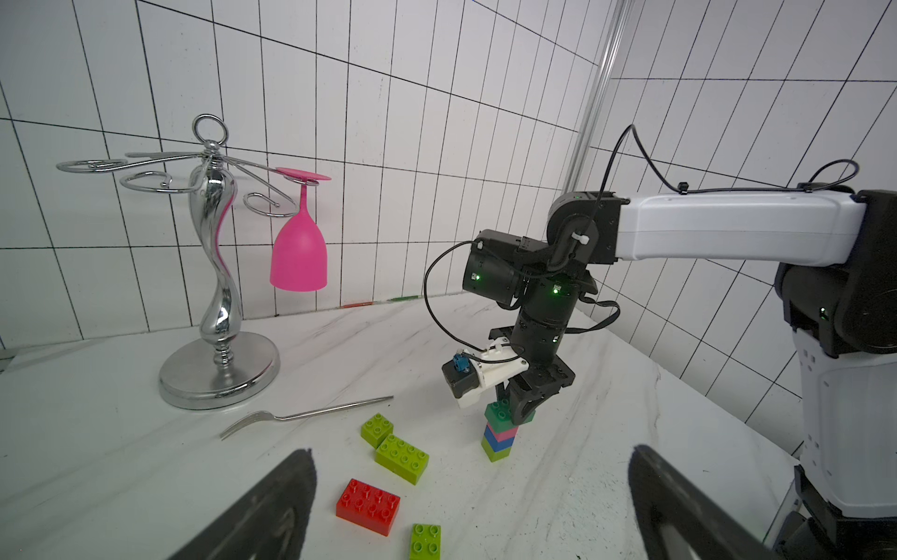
Input: Please estimate how far the metal fork at pixel (x=263, y=415) lies ahead of the gripper tips along its pointing axis.
(A) 24 cm
(B) 45 cm
(C) 13 cm
Output: A
Input: Would the gripper have to move left or right to meet the metal fork at pixel (x=263, y=415)?
(A) left
(B) right
Output: A
